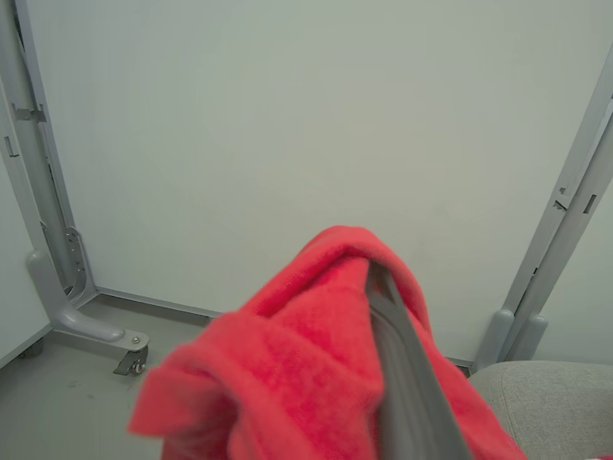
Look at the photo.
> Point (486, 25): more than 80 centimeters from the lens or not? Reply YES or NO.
NO
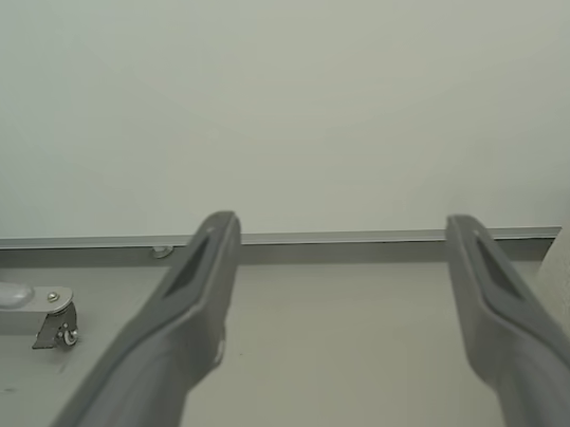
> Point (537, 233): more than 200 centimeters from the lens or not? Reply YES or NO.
NO
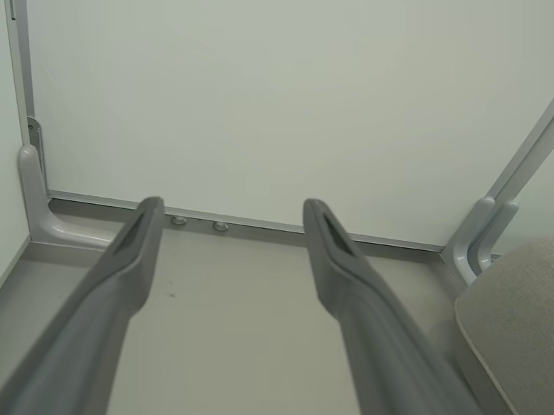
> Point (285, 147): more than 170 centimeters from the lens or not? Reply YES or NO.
NO
